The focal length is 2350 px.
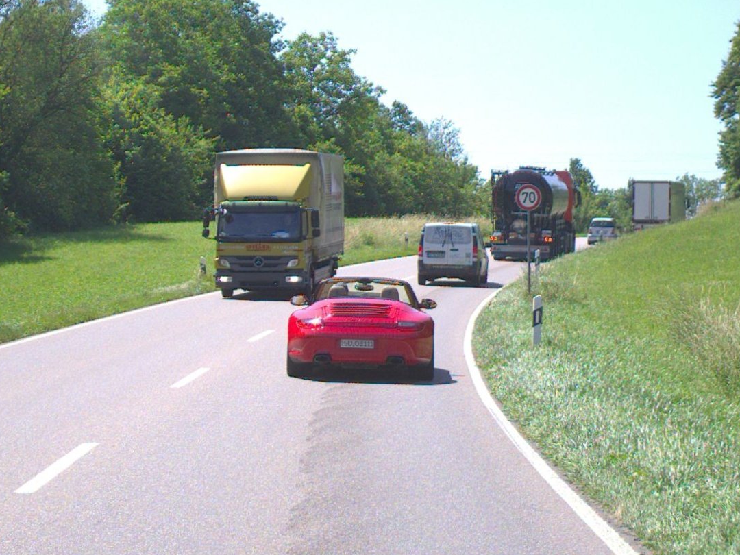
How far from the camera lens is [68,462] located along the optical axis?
17531 mm

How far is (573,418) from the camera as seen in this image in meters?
20.9

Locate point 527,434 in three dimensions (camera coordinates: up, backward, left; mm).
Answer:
(-1410, -21219, -1420)

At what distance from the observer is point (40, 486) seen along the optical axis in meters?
15.7

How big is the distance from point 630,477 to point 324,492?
2122 millimetres

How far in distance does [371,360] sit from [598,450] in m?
10.2

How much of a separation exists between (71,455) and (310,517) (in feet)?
15.2

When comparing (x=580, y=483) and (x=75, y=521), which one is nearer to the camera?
(x=75, y=521)

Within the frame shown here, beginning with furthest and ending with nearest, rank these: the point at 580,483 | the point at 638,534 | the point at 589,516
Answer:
the point at 580,483 > the point at 589,516 > the point at 638,534

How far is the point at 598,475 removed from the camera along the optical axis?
54.0 ft

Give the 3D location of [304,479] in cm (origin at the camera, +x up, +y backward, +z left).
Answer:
(-142, -1661, 46)

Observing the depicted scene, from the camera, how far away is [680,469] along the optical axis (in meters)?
15.7

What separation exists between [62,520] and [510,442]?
7.23 metres

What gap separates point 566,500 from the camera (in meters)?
15.5

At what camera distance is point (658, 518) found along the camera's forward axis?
1373cm

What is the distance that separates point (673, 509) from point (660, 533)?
0.71m

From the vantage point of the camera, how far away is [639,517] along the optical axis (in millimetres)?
14210

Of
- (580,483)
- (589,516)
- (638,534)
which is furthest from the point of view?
(580,483)

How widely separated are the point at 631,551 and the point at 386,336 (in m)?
15.2

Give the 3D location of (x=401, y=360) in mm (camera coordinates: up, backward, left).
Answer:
(-976, -27899, -376)

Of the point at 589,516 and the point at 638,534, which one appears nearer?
the point at 638,534

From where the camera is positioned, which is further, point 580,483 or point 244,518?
point 580,483

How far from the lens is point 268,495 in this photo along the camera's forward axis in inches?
607
